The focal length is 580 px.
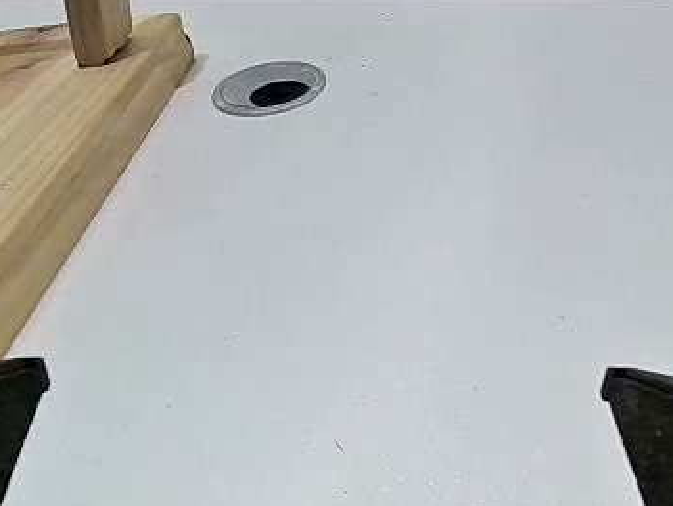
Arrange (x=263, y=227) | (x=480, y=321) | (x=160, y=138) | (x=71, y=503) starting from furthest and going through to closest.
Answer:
(x=160, y=138)
(x=263, y=227)
(x=480, y=321)
(x=71, y=503)

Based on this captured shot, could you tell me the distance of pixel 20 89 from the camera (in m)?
0.29

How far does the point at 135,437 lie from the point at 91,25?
0.706ft

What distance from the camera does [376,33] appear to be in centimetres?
34.4

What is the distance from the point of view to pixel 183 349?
0.568 feet

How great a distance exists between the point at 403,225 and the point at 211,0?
0.29 metres

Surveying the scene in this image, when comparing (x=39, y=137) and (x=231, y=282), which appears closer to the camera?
(x=231, y=282)

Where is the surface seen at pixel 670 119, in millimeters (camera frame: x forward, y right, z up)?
(239, 130, 51)

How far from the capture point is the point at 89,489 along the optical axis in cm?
13.9

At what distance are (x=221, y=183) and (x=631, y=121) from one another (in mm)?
166

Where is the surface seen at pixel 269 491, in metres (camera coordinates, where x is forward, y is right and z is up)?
(0.133, -0.016, -0.057)

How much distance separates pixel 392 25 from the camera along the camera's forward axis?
1.150 feet

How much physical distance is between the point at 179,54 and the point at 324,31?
3.31 inches

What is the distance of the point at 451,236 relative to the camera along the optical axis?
0.20 m

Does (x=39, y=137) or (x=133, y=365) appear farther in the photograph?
(x=39, y=137)

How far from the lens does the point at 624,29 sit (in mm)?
305

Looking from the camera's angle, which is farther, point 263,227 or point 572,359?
point 263,227

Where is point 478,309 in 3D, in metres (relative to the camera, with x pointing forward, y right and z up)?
(0.172, 0.042, -0.017)

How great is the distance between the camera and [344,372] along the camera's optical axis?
159 mm

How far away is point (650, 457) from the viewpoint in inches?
3.22

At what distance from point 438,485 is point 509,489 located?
1.6 centimetres

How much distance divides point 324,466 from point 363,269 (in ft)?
0.24

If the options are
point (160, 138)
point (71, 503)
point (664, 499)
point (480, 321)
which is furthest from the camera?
point (160, 138)
